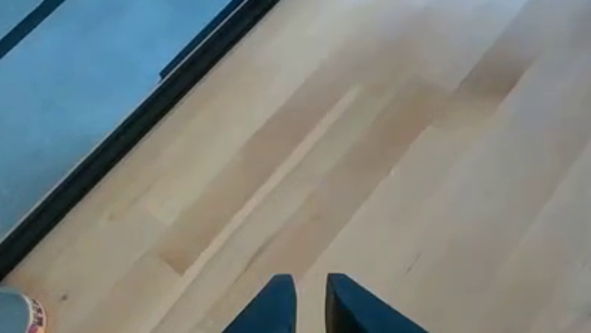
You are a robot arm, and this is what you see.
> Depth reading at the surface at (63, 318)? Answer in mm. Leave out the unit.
455
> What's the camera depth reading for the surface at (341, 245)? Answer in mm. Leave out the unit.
482
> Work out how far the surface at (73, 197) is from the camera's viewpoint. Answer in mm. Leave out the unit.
508
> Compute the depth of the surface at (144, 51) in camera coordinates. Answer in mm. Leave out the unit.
1684
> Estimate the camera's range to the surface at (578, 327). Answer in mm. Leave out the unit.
441
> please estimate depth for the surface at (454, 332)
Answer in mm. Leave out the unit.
442
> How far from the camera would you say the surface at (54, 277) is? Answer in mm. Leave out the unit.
474
